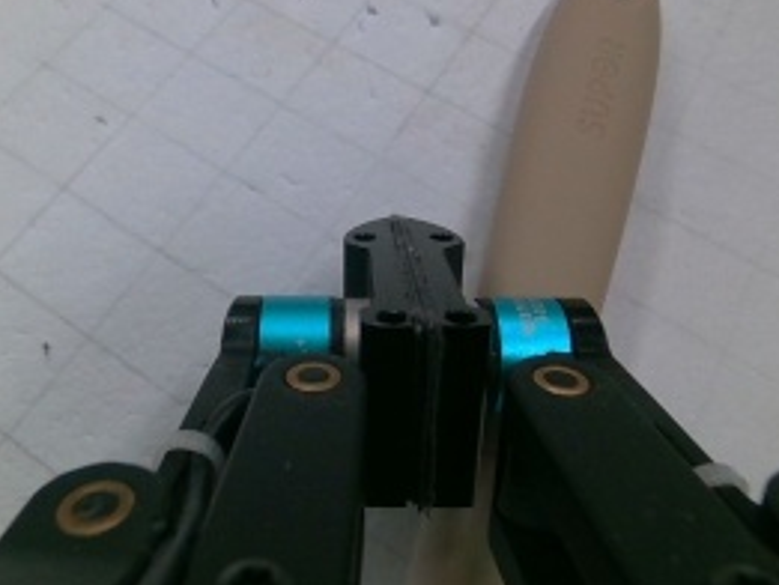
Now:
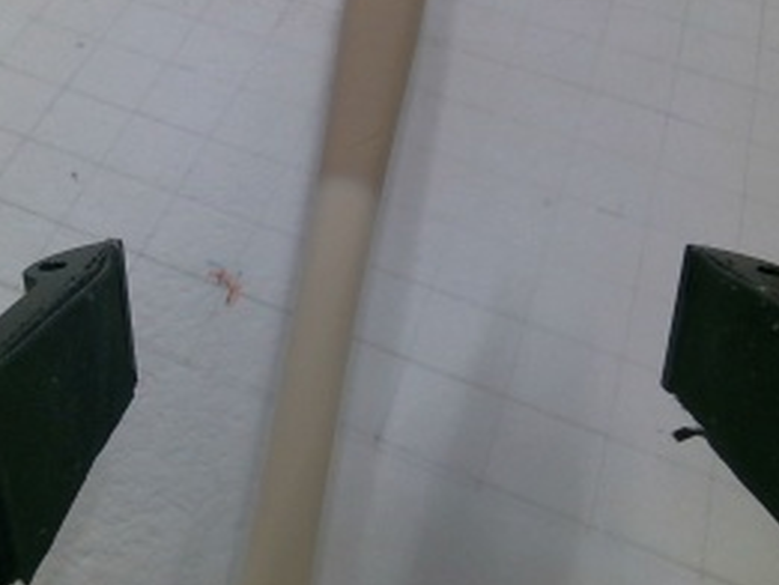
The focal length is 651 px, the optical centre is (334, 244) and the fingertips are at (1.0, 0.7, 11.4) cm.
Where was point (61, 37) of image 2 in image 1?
[76, 101]
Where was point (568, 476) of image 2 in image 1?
out of view
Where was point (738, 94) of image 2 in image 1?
out of view
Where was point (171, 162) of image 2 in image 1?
[200, 354]
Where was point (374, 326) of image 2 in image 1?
out of view
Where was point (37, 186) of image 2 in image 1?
out of view
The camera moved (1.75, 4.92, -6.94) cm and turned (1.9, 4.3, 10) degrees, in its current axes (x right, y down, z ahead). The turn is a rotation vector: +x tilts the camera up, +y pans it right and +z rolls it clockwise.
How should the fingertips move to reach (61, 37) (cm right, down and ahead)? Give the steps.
Same point in image 1: (76, 101)
Lens distortion: small
With the camera's turn undone = (76, 101) rotated by (-1.9, -4.3, -10) degrees = (0, 171)
Parallax in y = 171 − 37 = 134 px
Pixels from centre = 171 − 244 = -73 px
Depth = (focal length × move down − pixels from centre × move ahead) ÷ parallax = (651 × 4.92 − (-73) × (-6.94)) ÷ 134 = (3202.92 − 506.62) ÷ 134 = 2696.3 ÷ 134 = 20.1 cm
Right of the camera = (x − centre x) × depth ÷ focal length = (61 − 334) × 20.1 ÷ 651 = -8.4 cm
Down from the camera = (y − centre y) × depth ÷ focal length = (37 − 244) × 20.1 ÷ 651 = -6.4 cm
Offset = (right, down, depth) − fingertips = (-8.4, -6.4, 20.1) − (1.0, 0.7, 11.4) = (-9.4, -7.1, 8.7) cm
If I closed now, would that point be between the fingertips? no
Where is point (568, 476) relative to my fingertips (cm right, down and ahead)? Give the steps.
Same point in image 1: out of view, so can't triangulate
Depth by eye ≈ 14.2 cm
Right of the camera = (x − centre x) × depth ÷ focal length = (568 − 334) × 14.2 ÷ 651 = 5.1 cm
Down from the camera = (y − centre y) × depth ÷ focal length = (476 − 244) × 14.2 ÷ 651 = 5.1 cm
Offset = (right, down, depth) − fingertips = (5.1, 5.1, 14.2) − (1.0, 0.7, 11.4) = (4.1, 4.4, 2.8) cm
If I closed now, would that point be between the fingertips? no
